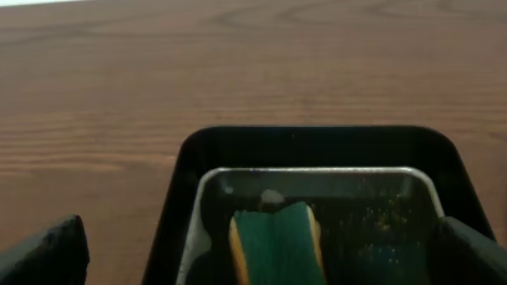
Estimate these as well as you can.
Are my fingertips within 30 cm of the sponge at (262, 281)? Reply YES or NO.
YES
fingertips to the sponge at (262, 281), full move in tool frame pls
right: 0.3 cm, down: 11.3 cm, forward: 7.9 cm
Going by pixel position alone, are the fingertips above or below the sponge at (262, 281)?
above
